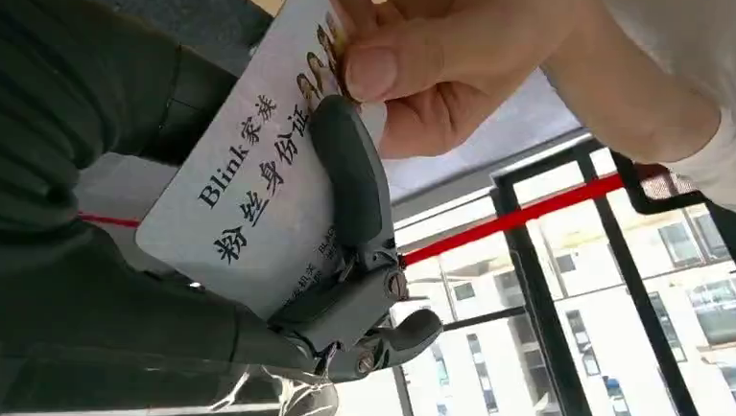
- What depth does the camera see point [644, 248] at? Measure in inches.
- 116.2 inches, roughly.
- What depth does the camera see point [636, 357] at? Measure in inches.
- 110.9 inches, roughly.
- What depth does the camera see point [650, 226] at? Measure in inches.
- 117.1 inches, roughly.
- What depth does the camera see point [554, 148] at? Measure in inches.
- 126.9 inches, roughly.
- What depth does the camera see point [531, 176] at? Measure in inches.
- 138.0 inches, roughly.
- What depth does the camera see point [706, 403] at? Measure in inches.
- 103.3 inches, roughly.
